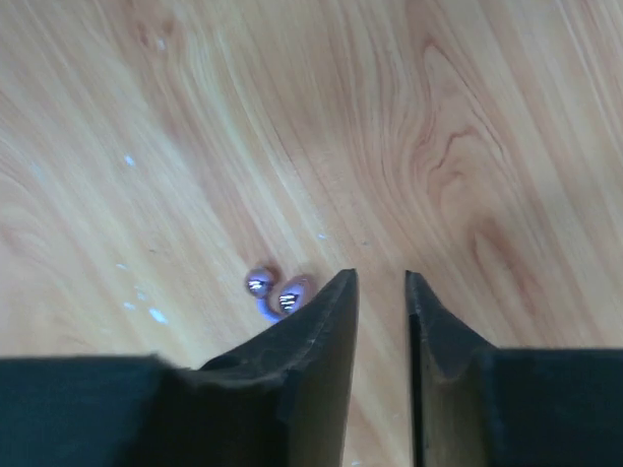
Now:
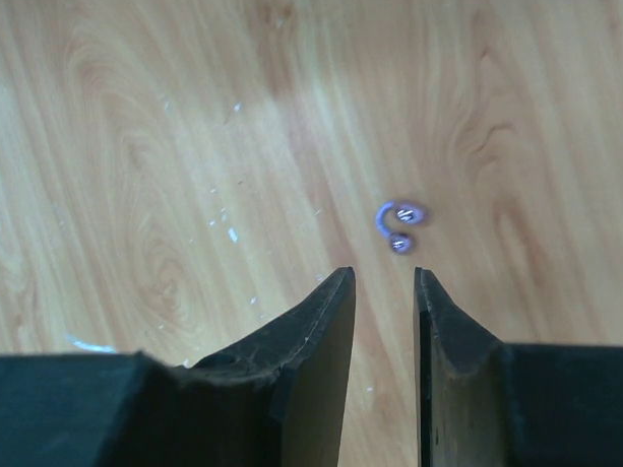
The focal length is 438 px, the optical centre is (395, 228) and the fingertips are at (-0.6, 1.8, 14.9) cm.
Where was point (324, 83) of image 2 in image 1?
[233, 111]
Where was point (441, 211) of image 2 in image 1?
[406, 248]
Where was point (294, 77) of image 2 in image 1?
[193, 110]
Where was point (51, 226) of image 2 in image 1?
out of view
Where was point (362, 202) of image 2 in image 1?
[307, 252]
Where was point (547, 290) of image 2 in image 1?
[542, 319]
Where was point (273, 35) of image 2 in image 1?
[157, 59]
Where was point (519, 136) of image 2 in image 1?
[485, 141]
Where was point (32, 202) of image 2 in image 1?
out of view
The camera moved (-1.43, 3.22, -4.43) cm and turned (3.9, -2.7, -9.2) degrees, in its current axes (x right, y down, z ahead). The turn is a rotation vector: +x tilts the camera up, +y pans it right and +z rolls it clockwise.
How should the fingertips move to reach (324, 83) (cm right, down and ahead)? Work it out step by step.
Match in image 1: (233, 111)
Lens distortion: small
Without the rotation = (233, 111) rotated by (-3.9, 2.7, 9.2) degrees = (276, 122)
Shift in x = 276 - 324 = -48 px
Pixels from centre = 276 - 395 = -119 px
Depth = (focal length * move right - pixels from centre * move ahead) / shift = (438 * (-1.43) - (-119) * (-4.43)) / (-48) = (-626.34 - 527.17) / (-48) = -1153.51 / (-48) = 24.0 cm
Right of the camera = (x - centre x) * depth / focal length = (324 - 395) * 24.0 / 438 = -3.9 cm
Down from the camera = (y - centre y) * depth / focal length = (83 - 228) * 24.0 / 438 = -7.9 cm
From the fingertips = (right, down, depth) - fingertips = (-3.9, -7.9, 24.0) - (-0.6, 1.8, 14.9) = (-3.3, -9.7, 9.1) cm
Would the fingertips close on that exact spot? no
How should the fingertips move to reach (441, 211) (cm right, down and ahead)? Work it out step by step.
Match in image 1: (406, 248)
Lens distortion: small
Without the rotation = (406, 248) rotated by (-3.9, 2.7, 9.2) degrees = (421, 281)
Shift in y = 281 - 211 = 70 px
Pixels from centre = 281 - 228 = 53 px
Depth = (focal length * move down - pixels from centre * move ahead) / shift = (438 * 3.22 - 53 * (-4.43)) / 70 = (1410.36 - (-234.79)) / 70 = 1645.15 / 70 = 23.5 cm
Right of the camera = (x - centre x) * depth / focal length = (441 - 395) * 23.5 / 438 = 2.5 cm
Down from the camera = (y - centre y) * depth / focal length = (211 - 228) * 23.5 / 438 = -0.9 cm
From the fingertips = (right, down, depth) - fingertips = (2.5, -0.9, 23.5) - (-0.6, 1.8, 14.9) = (3.1, -2.7, 8.6) cm
Would the fingertips close on that exact spot? no
